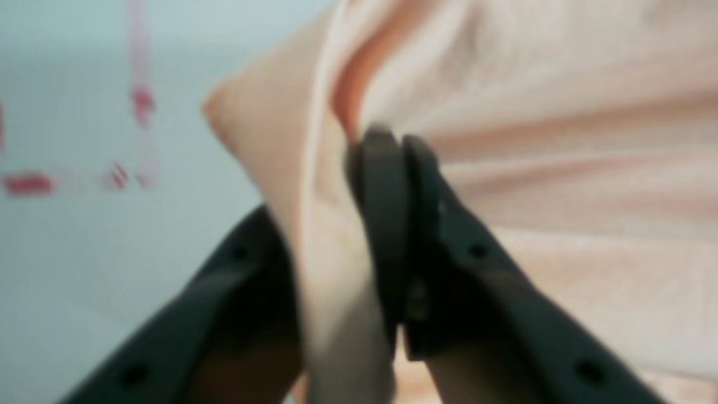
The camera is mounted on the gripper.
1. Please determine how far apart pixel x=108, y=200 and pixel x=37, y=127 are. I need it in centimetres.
5.2 centimeters.
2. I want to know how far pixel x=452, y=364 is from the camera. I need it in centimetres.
9.2 centimeters.
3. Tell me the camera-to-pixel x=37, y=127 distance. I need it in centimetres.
26.1 centimeters.
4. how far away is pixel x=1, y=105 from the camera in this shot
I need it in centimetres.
26.2 centimeters.
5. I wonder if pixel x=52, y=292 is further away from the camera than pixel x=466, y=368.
Yes.
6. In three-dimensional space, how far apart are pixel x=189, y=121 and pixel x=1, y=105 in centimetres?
9.4 centimeters.
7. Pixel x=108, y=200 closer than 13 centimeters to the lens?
No.
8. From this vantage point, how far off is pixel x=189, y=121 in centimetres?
26.1 centimeters.
